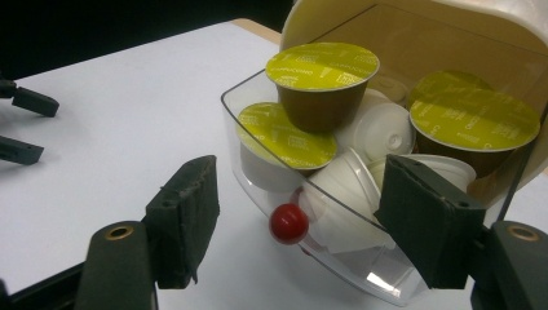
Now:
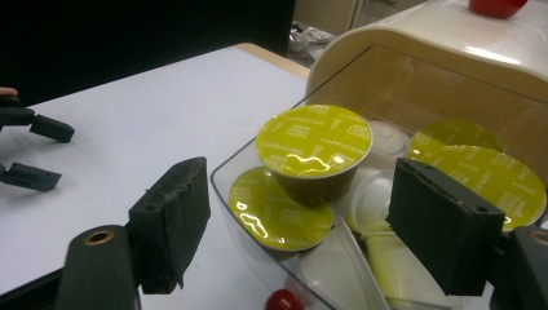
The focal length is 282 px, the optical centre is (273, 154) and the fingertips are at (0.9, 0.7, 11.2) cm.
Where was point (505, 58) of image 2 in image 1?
[495, 7]
